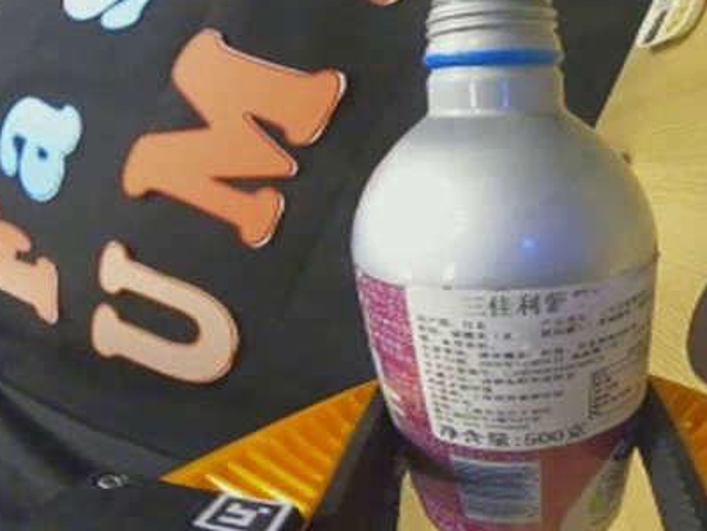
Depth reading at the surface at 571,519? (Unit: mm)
about 122 millimetres
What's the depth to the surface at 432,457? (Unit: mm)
about 126 millimetres
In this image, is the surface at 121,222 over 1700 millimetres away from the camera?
no
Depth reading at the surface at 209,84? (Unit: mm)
about 742 millimetres
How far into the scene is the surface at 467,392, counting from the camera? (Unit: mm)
about 110 millimetres
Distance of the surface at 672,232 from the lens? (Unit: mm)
about 333 millimetres
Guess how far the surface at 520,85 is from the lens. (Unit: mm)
about 100 millimetres
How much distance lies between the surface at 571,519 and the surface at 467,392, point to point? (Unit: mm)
about 53 millimetres
